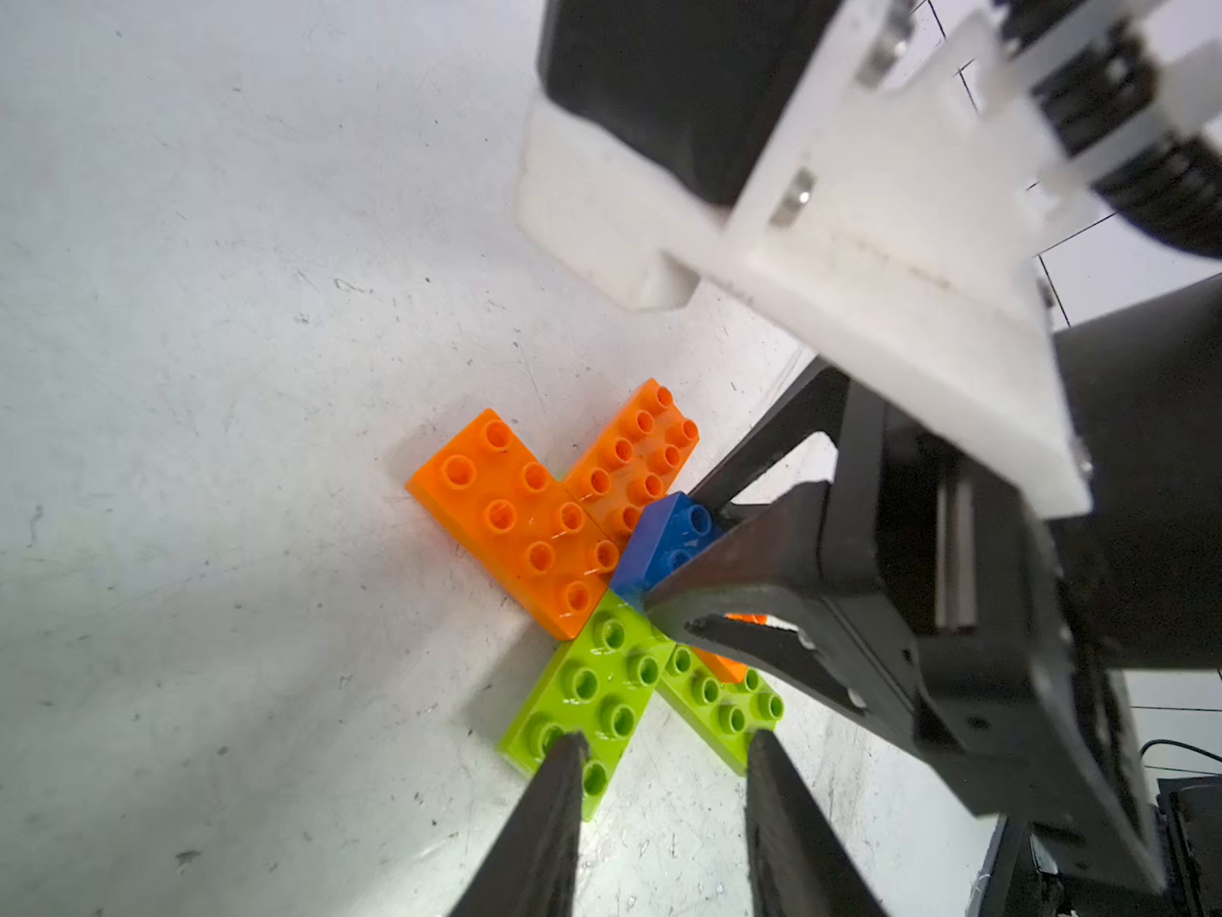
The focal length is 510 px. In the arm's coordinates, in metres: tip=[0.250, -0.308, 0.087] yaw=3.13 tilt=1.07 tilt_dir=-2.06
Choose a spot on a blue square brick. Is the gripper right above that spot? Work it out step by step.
Blue square brick: pixel (672, 533)
Going straight down, the gripper lands at: (500, 739)
Error right in the picture ≈ 0.034 m
Error up in the picture ≈ 0.050 m
Picture right, in the arm's axes = (cos(yaw), sin(yaw)) = (cos(3.13), sin(3.13)) = (-1.000, 0.012)
Picture up, in the arm's axes = (-sin(yaw), cos(yaw)) = (-0.012, -1.000)
Move = error right × picture right + error up × picture up = 0.034 × (-1.000, 0.012) + 0.050 × (-0.012, -1.000) = (-0.035, -0.050) m
New position = tip + move = (0.250, -0.308) + (-0.035, -0.050) = (0.215, -0.358) m
Length of the move = √((-0.035)² + (-0.050)²) = 0.061 m
Lined up (within 0.02 m)? 0.061 ≥ 0.02, so no
